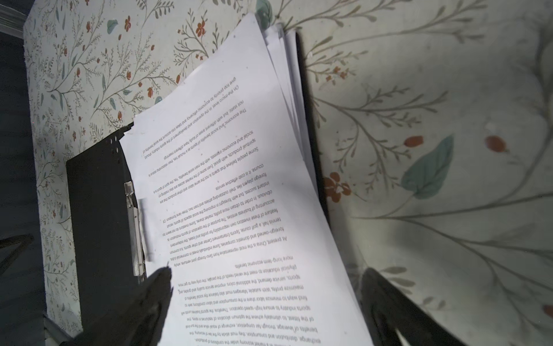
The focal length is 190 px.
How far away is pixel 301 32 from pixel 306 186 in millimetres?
100

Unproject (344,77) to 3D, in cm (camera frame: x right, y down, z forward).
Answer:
(4.9, -5.4, 12.2)

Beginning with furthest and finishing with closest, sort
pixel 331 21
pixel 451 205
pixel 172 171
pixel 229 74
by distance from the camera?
pixel 172 171, pixel 229 74, pixel 331 21, pixel 451 205

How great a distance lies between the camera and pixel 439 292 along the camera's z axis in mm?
102

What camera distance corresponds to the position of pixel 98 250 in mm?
311

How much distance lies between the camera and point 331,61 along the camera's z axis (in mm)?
126

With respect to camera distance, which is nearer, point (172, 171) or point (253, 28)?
point (253, 28)

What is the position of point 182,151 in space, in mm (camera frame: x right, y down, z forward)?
(-84, -16, 193)

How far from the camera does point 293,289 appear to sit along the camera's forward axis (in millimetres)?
139

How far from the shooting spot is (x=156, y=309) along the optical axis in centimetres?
8.1

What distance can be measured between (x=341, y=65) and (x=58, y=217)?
60.0cm

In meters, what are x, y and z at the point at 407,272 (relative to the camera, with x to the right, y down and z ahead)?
(0.079, 0.055, 0.109)

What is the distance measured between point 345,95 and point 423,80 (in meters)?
0.039

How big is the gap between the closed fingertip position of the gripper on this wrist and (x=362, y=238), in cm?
6.6

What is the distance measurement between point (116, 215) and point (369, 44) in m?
0.344

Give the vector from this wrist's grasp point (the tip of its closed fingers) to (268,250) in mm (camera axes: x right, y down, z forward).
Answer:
(2, 8, 54)

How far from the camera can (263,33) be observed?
0.143 m

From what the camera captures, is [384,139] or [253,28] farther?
[253,28]

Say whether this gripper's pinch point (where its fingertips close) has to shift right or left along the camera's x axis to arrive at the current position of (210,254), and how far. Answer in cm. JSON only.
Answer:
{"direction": "left", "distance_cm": 5.1}

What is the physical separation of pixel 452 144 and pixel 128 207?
1.008ft

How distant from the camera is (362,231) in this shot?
120 mm

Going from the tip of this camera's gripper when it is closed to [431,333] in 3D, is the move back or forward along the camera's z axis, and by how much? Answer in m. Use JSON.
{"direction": "back", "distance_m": 0.035}

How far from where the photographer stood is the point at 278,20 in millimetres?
144

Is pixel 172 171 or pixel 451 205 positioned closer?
pixel 451 205

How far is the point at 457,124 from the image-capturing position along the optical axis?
0.097m

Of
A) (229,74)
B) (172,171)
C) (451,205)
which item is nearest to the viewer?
(451,205)

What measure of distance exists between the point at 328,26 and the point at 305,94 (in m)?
0.041
